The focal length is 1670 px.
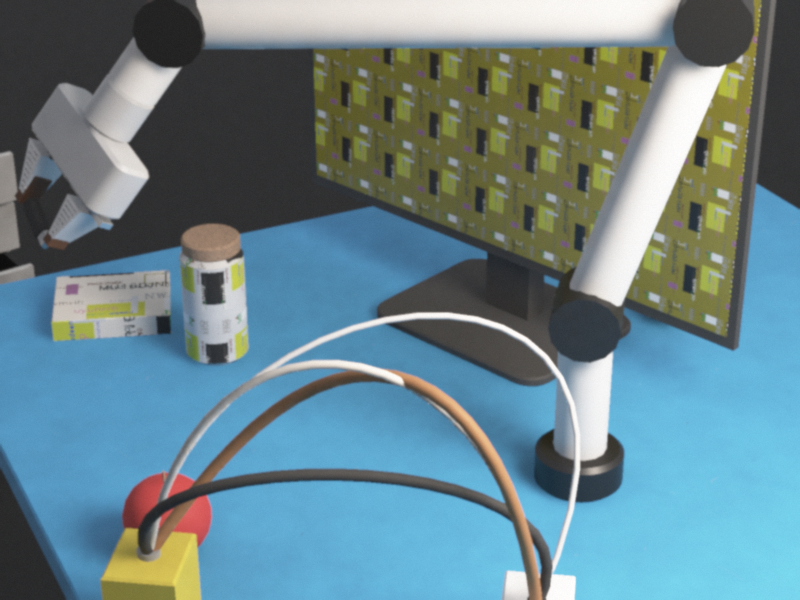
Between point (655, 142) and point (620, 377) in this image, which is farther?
point (620, 377)

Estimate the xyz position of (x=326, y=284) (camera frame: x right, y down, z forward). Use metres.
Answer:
(-0.078, -0.016, 1.770)

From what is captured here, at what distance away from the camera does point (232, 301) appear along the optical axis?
158.9 centimetres

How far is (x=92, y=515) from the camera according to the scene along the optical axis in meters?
1.405

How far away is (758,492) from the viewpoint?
143.2cm

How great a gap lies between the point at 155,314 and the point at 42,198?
2552 millimetres

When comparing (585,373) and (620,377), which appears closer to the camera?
(585,373)

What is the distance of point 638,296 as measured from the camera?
1550 mm

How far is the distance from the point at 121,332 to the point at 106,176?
34.4cm

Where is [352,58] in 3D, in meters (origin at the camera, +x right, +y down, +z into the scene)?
(-0.048, -0.246, 1.705)

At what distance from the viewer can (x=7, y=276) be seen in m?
3.080

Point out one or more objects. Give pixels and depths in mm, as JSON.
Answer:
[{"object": "box", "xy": [112, 305], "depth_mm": 1683}, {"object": "jar", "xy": [213, 294], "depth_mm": 1578}]

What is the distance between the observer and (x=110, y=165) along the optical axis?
1353 millimetres

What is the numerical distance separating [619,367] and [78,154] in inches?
22.21

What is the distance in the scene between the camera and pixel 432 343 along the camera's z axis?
1651 millimetres

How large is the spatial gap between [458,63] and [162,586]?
63.1cm

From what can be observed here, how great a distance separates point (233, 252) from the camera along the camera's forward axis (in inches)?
61.90

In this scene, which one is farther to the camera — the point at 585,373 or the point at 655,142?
the point at 585,373
